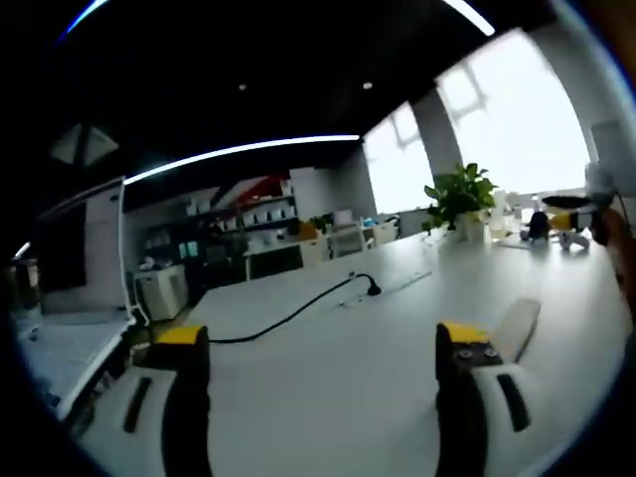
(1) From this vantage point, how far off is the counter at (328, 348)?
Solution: As far as I can tell, the counter at (328, 348) is 309 millimetres from the camera.
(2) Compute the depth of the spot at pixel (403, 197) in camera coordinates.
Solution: The distance between the lens and the spot at pixel (403, 197) is 3544 millimetres.
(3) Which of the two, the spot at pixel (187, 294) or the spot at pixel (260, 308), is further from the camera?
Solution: Of the two, the spot at pixel (187, 294) and the spot at pixel (260, 308), the farther is the spot at pixel (187, 294).
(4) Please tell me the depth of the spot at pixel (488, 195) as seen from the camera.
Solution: Looking through the camera, the spot at pixel (488, 195) is about 749 millimetres away.
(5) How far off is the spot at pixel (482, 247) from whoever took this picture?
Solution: In this image, the depth of the spot at pixel (482, 247) is roughly 618 millimetres.
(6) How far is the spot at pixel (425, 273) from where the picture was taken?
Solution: Along the camera's viewing axis, the spot at pixel (425, 273) is 551 millimetres out.
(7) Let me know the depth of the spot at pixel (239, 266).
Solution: Measured from the camera, the spot at pixel (239, 266) is 3668 millimetres away.
